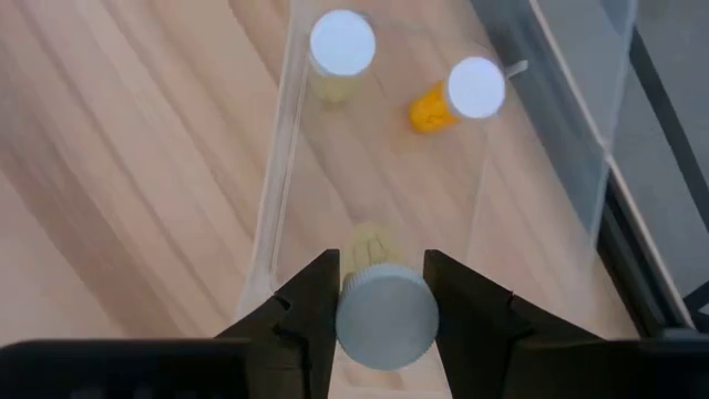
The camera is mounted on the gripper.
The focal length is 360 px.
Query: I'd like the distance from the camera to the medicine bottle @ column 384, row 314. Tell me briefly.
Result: 8.3 centimeters or so.
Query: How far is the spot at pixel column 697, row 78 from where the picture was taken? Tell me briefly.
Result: Somewhere near 105.1 centimeters.
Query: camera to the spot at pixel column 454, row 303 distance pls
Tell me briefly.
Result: 8.2 centimeters or so.
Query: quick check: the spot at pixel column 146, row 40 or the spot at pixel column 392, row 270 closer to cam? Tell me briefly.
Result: The spot at pixel column 392, row 270 is in front.
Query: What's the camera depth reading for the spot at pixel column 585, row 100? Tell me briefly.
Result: Around 23.1 centimeters.
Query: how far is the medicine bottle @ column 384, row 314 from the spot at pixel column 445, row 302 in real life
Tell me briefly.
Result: It's about 1.6 centimeters.
